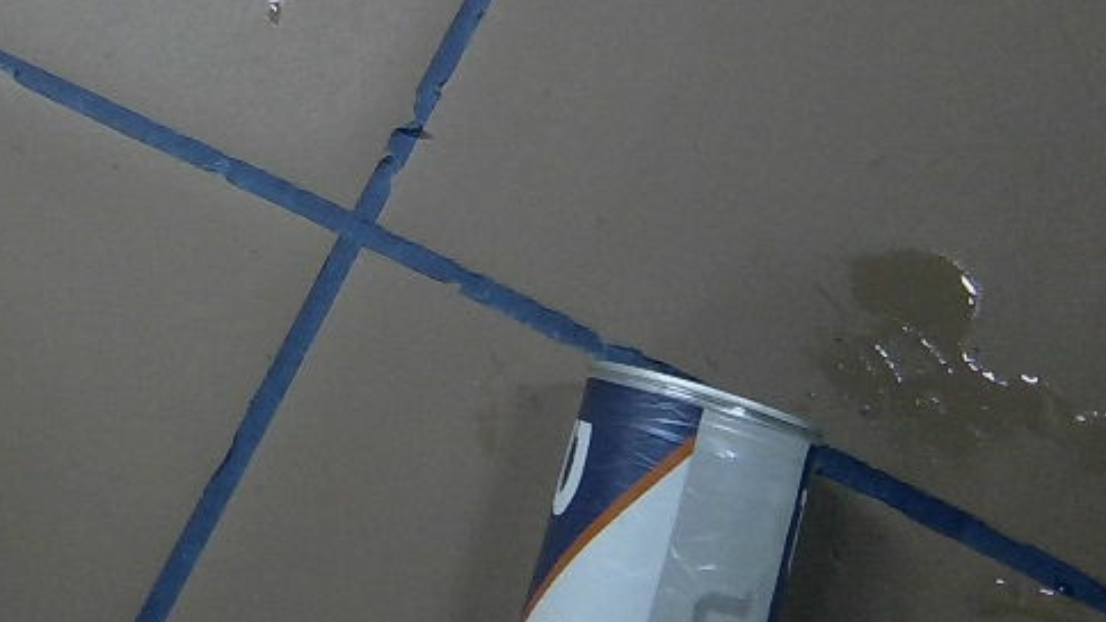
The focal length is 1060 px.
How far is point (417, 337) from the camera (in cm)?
39.7
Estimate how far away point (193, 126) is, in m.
0.43
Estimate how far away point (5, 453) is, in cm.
40.2
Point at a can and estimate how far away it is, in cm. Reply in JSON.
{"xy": [682, 483], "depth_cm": 30.8}
